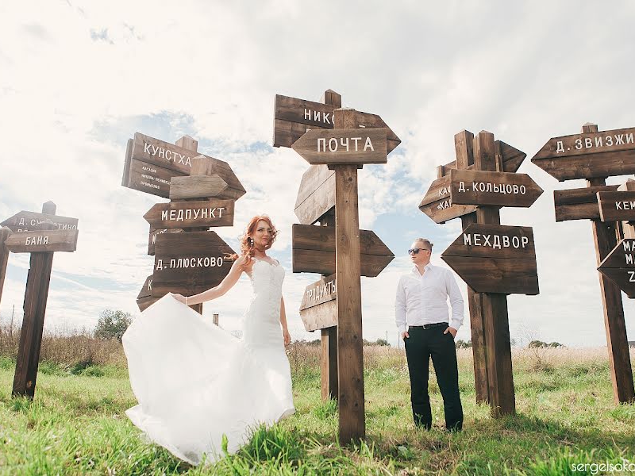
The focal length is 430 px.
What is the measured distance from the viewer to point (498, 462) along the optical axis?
3608mm

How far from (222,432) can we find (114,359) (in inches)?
501

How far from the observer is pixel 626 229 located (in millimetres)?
6810

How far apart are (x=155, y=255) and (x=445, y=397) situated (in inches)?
164

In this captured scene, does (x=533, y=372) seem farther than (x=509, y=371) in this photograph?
Yes

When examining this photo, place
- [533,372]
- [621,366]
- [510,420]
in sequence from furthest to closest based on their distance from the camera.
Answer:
[533,372], [621,366], [510,420]

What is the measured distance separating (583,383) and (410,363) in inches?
294

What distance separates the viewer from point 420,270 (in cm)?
537

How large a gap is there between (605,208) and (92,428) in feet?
23.8

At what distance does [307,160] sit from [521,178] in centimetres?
350

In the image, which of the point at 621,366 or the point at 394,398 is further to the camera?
the point at 394,398

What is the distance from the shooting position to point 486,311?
5.79 metres

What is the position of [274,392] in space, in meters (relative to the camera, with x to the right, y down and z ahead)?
(-0.39, 1.41, 3.96)

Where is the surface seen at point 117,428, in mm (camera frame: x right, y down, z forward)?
(-1877, 1795, 4100)

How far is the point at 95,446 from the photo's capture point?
3.52 metres

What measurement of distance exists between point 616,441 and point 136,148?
7.56 m

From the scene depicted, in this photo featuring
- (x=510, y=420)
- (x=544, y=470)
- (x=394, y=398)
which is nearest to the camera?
(x=544, y=470)

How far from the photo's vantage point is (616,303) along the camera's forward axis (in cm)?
697

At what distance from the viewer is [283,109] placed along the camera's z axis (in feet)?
20.3

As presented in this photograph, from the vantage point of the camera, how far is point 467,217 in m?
6.83

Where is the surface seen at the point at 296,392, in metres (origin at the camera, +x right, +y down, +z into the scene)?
(-0.48, 3.50, 9.84)

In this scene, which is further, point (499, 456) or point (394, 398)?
point (394, 398)

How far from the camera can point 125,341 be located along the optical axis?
4217 mm
